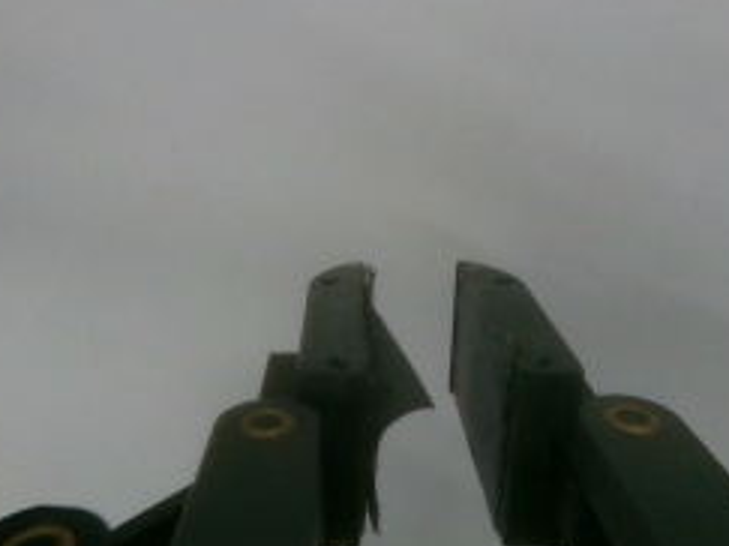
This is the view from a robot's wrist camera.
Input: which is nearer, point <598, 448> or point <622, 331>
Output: point <598, 448>
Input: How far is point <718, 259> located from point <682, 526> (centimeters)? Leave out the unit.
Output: 11.5
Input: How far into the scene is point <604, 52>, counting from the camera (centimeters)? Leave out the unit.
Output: 17.3
